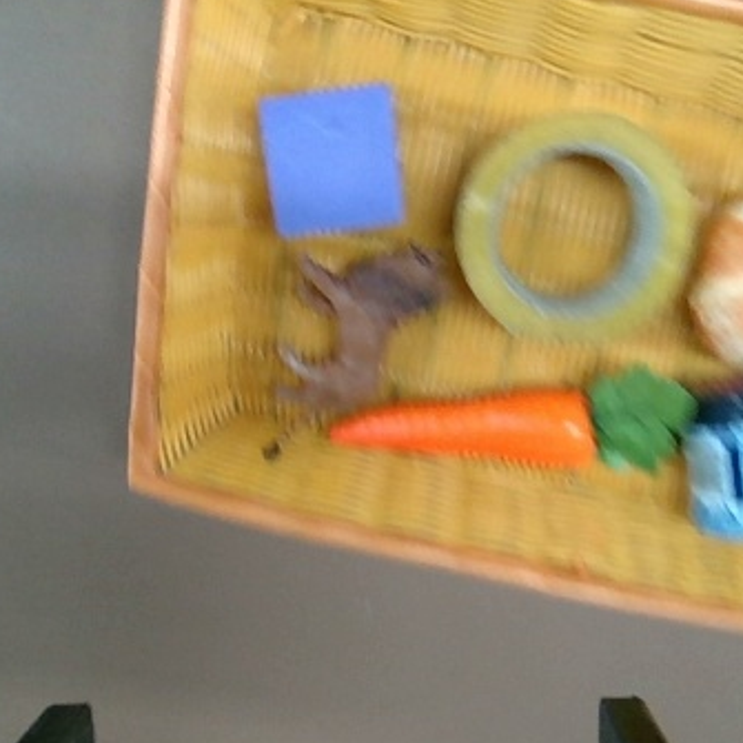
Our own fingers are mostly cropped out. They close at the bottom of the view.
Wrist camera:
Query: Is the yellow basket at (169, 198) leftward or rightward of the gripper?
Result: left
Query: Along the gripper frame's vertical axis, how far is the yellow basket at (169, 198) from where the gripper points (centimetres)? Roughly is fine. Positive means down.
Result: -13
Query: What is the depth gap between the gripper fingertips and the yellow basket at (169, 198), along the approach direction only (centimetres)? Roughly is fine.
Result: 25
